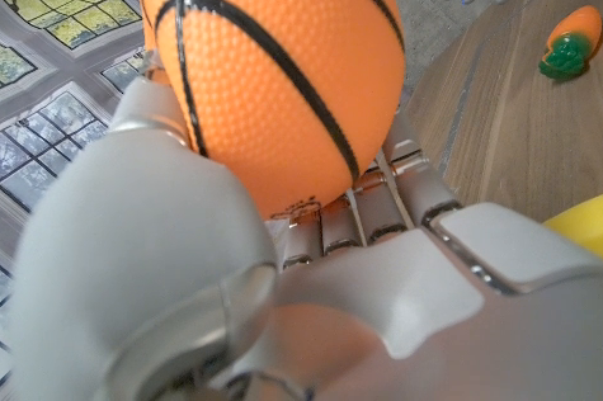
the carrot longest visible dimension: 8.1 cm.
